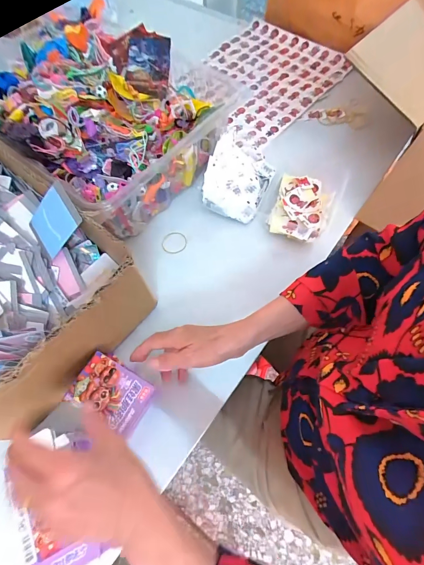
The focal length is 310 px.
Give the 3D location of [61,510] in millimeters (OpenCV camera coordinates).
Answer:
(-116, 176, 234)

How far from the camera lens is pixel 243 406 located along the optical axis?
529 millimetres

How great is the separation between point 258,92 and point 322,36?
0.25 m

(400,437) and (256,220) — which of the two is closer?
(400,437)

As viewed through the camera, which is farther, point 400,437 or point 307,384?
point 307,384

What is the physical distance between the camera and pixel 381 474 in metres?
0.20

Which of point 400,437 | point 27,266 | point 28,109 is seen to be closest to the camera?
point 400,437

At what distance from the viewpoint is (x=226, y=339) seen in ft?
1.17

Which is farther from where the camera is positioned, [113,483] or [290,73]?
[290,73]

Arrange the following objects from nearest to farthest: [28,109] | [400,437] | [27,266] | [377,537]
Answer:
[377,537], [400,437], [27,266], [28,109]

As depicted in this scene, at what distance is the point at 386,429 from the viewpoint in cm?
23.5

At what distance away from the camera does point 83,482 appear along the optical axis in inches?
9.46

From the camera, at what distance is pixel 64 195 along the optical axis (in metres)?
0.37

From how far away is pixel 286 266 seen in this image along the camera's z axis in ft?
1.72

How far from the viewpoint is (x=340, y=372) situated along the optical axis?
321mm

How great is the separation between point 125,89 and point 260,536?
1155mm

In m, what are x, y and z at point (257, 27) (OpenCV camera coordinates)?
(0.124, -0.699, 0.844)

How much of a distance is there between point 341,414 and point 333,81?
0.76 m

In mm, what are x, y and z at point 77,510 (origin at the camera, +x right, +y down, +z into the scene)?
(-104, 176, 235)

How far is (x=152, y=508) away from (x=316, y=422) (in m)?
0.21

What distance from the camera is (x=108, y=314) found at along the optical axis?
404mm

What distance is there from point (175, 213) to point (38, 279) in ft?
0.84

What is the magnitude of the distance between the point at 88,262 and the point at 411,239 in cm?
40.1
